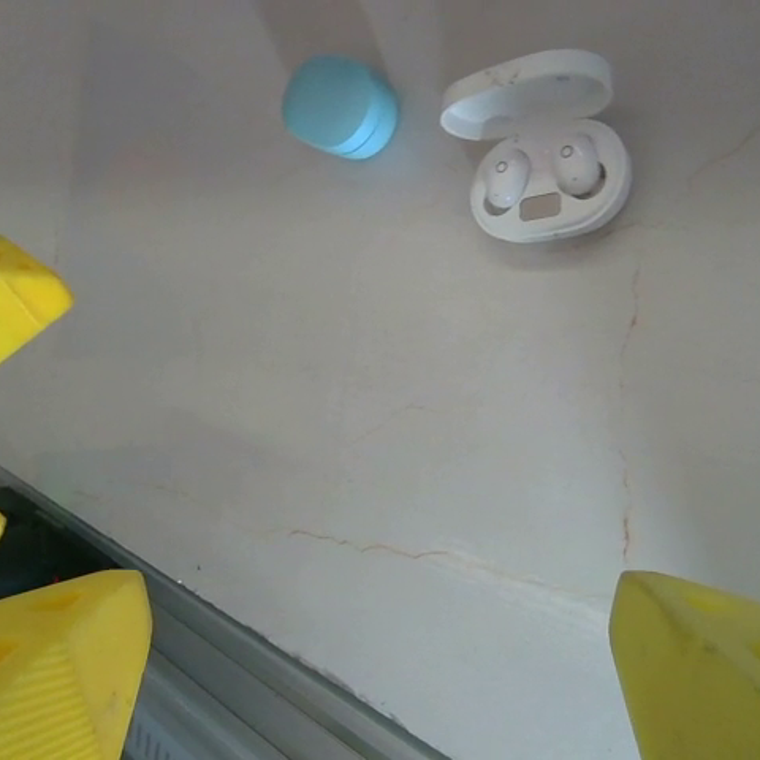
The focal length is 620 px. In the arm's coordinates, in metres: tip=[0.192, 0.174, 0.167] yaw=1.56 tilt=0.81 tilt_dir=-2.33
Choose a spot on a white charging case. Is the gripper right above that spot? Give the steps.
White charging case: at (535, 98)
Spot straight below the gripper: (654, 494)
Error right in the picture ≈ -0.028 m
Error up in the picture ≈ 0.138 m
Picture right, in the arm's axes = (cos(yaw), sin(yaw)) = (cos(1.56), sin(1.56)) = (0.011, 1.000)
Picture up, in the arm's axes = (-sin(yaw), cos(yaw)) = (-1.000, 0.011)
Move = error right × picture right + error up × picture up = -0.028 × (0.011, 1.000) + 0.138 × (-1.000, 0.011) = (-0.138, -0.026) m
Target = tip + move = (0.192, 0.174) + (-0.138, -0.026) = (0.054, 0.148) m
Length of the move = √((-0.138)² + (-0.026)²) = 0.140 m
Lined up (within 0.02 m)? 0.140 ≥ 0.02, so no
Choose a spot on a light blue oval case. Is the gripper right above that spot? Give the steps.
Light blue oval case: at (341, 110)
Spot straight below the gripper: (654, 494)
Error right in the picture ≈ -0.123 m
Error up in the picture ≈ 0.164 m
Picture right, in the arm's axes = (cos(yaw), sin(yaw)) = (cos(1.56), sin(1.56)) = (0.011, 1.000)
Picture up, in the arm's axes = (-sin(yaw), cos(yaw)) = (-1.000, 0.011)
Move = error right × picture right + error up × picture up = -0.123 × (0.011, 1.000) + 0.164 × (-1.000, 0.011) = (-0.165, -0.121) m
Target = tip + move = (0.192, 0.174) + (-0.165, -0.121) = (0.027, 0.053) m
Length of the move = √((-0.165)² + (-0.121)²) = 0.205 m
Lined up (within 0.02 m)? 0.205 ≥ 0.02, so no
